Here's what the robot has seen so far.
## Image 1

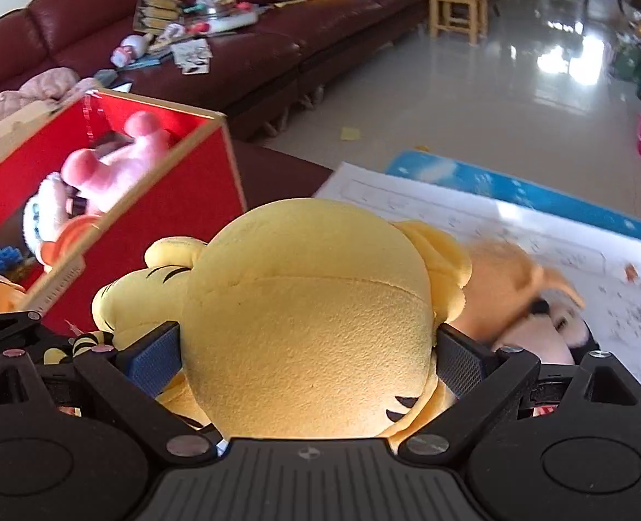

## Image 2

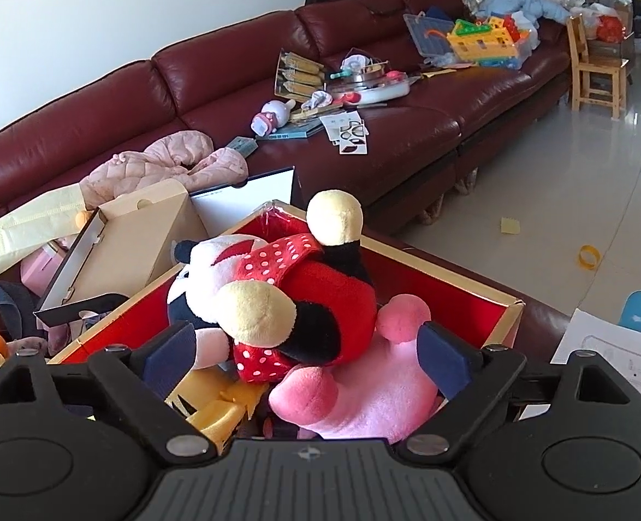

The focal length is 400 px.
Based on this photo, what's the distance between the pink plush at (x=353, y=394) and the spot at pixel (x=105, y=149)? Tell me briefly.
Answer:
approx 135.6 cm
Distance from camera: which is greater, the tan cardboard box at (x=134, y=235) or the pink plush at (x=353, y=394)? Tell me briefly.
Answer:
The tan cardboard box is further away.
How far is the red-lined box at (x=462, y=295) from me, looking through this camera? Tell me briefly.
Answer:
Approximately 27.1 cm.
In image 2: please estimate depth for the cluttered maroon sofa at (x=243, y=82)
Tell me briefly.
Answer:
Looks like 150.0 cm.
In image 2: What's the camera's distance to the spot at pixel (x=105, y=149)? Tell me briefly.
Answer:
Approximately 125.3 cm.
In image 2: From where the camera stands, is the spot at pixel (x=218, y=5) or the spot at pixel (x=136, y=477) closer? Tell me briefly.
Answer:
The nearer one is the spot at pixel (x=136, y=477).
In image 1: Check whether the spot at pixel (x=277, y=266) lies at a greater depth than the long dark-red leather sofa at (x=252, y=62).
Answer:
no
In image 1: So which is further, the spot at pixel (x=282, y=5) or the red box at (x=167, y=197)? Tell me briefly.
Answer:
Probably the spot at pixel (x=282, y=5).
